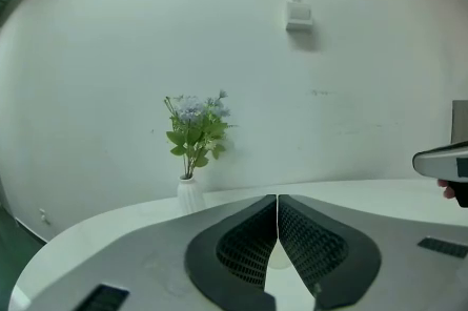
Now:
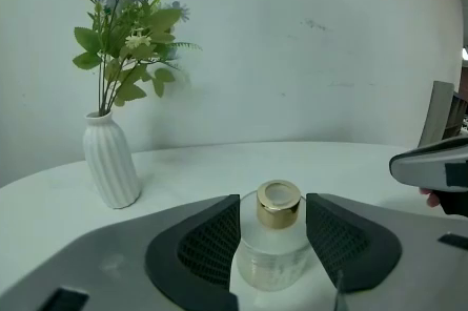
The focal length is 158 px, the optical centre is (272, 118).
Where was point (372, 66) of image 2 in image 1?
[378, 109]
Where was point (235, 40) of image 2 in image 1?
[261, 116]
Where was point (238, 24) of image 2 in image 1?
[262, 105]
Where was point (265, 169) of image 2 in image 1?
hidden
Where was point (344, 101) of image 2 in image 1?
[354, 144]
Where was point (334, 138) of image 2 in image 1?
[351, 175]
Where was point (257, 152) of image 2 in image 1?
[284, 193]
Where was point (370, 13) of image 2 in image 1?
[368, 63]
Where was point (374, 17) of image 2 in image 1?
[373, 65]
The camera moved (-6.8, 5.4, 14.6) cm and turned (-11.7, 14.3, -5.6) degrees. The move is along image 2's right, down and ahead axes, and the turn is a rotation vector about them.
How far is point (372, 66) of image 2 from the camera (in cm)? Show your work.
Match in image 1: (378, 109)
Lens distortion: too large to triangulate
Estimated depth ≈ 46.8 cm
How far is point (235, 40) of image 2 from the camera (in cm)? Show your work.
Match in image 1: (261, 116)
Lens distortion: too large to triangulate
Estimated depth ≈ 31.0 cm
